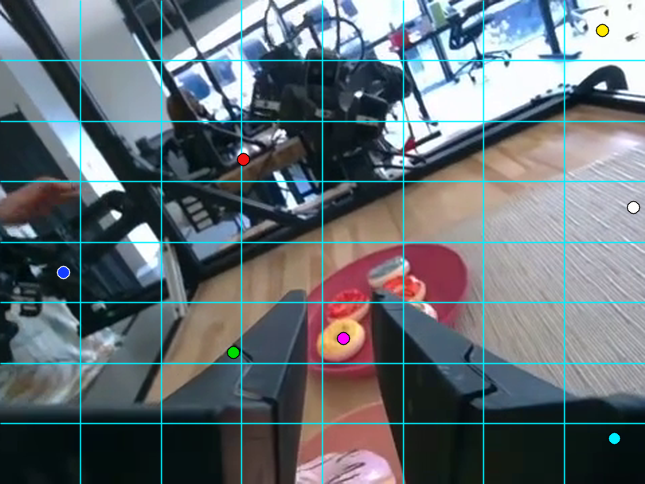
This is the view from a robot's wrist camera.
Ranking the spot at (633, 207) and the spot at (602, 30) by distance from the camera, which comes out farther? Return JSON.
{"result": "spot at (602, 30)"}
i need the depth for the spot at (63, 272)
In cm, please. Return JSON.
{"result_cm": 83.3}
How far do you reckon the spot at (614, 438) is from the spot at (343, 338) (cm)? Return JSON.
{"result_cm": 39.5}
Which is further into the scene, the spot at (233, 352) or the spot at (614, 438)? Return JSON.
{"result": "spot at (233, 352)"}
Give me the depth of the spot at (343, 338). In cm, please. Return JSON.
{"result_cm": 42.4}
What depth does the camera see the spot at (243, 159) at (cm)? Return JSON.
{"result_cm": 184.6}
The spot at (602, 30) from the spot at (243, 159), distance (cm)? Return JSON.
{"result_cm": 359.8}
